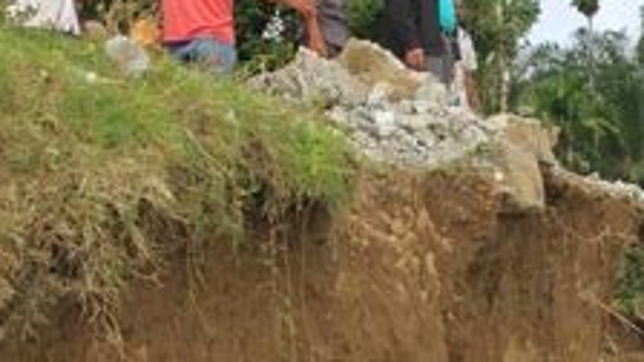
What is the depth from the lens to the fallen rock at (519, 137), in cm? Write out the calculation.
Opposite edges: (487, 118), (556, 160)
Physical size parallel to the image plane ≈ 40.2 cm
Size in pixels = √((556 − 487)² + (160 − 118)²) = 81 px
Focal length ≈ 1280 px
Distance from the camera = focal length × physical size ÷ size in pixels = 1280 × 40.2 ÷ 81 = 635.3 cm
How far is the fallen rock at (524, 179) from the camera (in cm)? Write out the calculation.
Opposite edges: (513, 143), (522, 210)
Physical size parallel to the image plane ≈ 30.2 cm
Size in pixels = √((522 − 513)² + (210 − 143)²) = 68 px
Distance from the camera = focal length × physical size ÷ size in pixels = 1280 × 30.2 ÷ 68 = 568.5 cm
